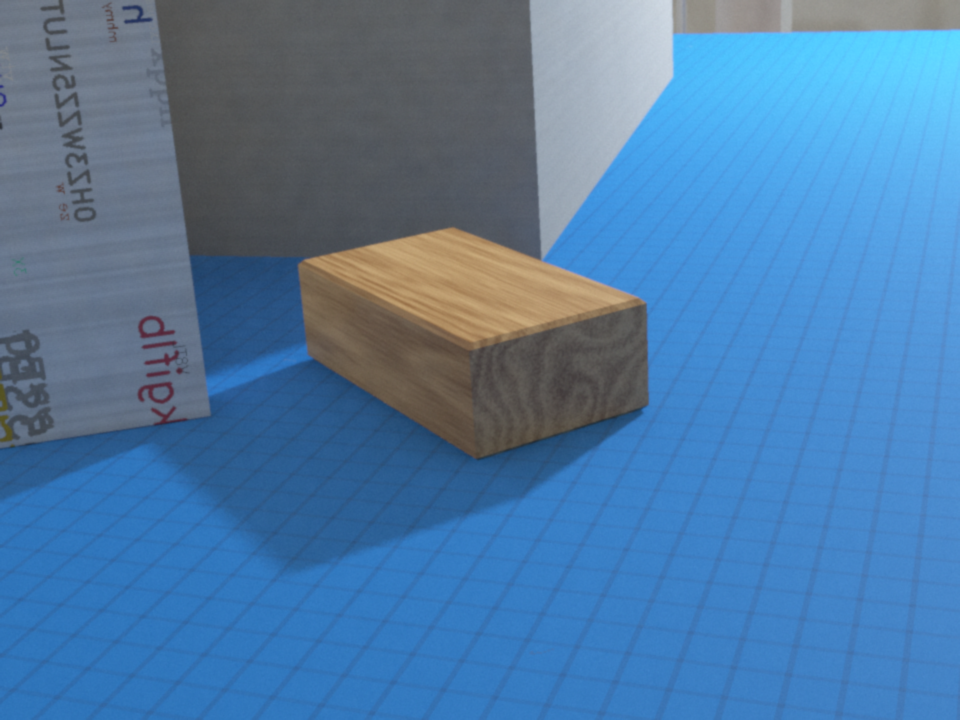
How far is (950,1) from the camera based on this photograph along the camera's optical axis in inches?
145.34

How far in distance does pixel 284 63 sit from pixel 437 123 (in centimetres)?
6.2

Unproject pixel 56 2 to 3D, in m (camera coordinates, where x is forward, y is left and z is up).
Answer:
(0.359, 0.107, 0.090)

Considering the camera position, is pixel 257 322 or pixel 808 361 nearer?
pixel 808 361

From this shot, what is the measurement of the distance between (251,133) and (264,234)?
0.040 m

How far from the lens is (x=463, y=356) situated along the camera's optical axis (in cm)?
35.8

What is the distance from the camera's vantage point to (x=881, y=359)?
41.8 centimetres

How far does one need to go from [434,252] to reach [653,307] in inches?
3.29

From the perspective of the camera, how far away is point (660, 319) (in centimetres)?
46.3

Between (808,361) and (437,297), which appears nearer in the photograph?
(437,297)

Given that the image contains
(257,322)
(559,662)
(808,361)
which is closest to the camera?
(559,662)

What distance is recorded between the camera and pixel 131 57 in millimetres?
368

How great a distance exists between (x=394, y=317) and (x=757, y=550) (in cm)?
12.4

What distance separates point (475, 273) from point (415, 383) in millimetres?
44

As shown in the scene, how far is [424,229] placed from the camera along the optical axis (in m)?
0.540

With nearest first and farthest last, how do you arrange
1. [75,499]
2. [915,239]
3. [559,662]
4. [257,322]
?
[559,662] < [75,499] < [257,322] < [915,239]

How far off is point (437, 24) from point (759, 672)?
1.012 feet

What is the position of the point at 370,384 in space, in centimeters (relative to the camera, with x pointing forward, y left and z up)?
(41.1, 3.2, -0.7)

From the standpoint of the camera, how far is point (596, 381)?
380mm

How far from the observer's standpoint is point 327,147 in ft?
1.766

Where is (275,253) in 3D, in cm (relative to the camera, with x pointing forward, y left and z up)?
(55.9, 8.0, 4.2)

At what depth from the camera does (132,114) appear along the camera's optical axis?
0.373 m
